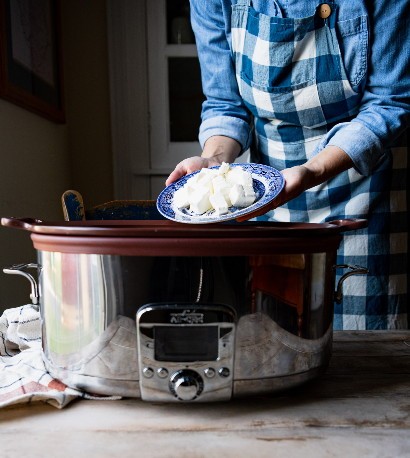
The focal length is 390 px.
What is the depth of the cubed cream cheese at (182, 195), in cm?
64.1
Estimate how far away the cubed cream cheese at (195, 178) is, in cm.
65.2
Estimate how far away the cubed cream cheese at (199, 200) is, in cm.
60.8
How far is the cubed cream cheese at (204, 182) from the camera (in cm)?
62.5
